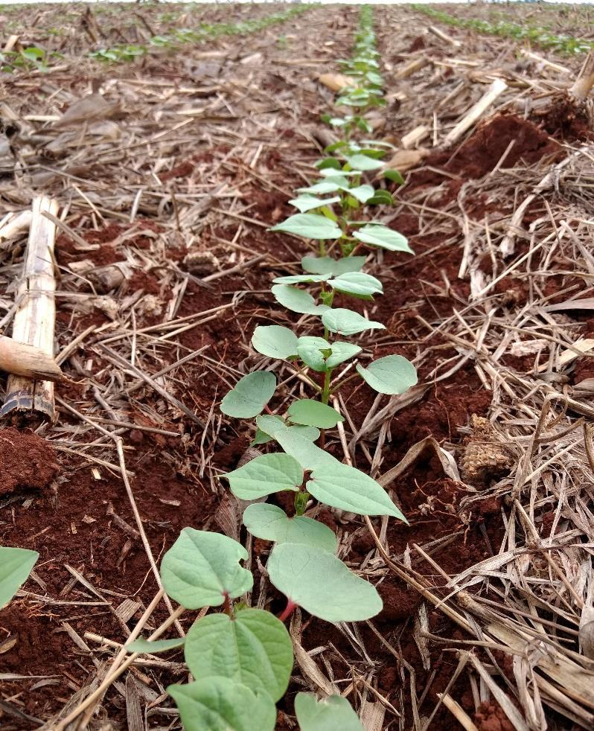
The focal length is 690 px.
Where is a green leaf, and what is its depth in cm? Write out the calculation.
Pixel: (321, 583)
Edge pixels: (270, 555), (376, 613)
Size in pixels = sqrt((376 - 270)^2 + (613 - 555)^2) = 121 px
Actual size: about 6.0 cm
Depth = focal length * actual size / size in pixels = 690 * 6.0 / 121 = 34.2 cm
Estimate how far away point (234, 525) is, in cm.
43.2
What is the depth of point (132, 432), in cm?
47.1
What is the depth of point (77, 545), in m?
0.406
